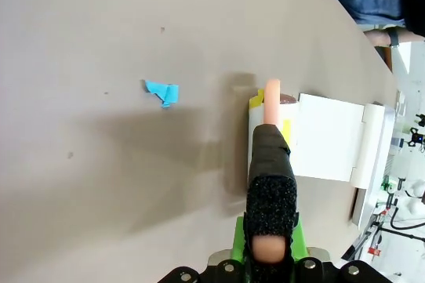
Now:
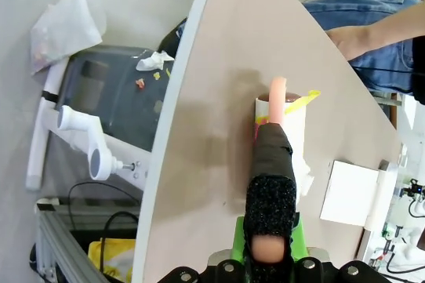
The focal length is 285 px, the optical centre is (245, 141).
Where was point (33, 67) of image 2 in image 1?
out of view
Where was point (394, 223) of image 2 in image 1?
[395, 175]
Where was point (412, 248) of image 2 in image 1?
[416, 202]
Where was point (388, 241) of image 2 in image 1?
[390, 194]
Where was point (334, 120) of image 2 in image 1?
[292, 35]
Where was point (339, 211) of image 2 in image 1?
[313, 162]
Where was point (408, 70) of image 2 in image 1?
out of view
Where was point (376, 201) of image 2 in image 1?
[364, 146]
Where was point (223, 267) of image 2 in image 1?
on the gripper
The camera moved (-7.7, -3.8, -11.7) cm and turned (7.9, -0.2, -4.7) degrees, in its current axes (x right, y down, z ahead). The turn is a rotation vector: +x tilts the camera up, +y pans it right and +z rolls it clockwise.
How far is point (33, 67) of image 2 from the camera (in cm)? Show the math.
In image 1: out of view, so can't triangulate
Depth ≈ 72.3 cm
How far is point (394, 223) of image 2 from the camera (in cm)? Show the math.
In image 1: (395, 175)
Lens distortion: too large to triangulate
Depth ≈ 293.5 cm
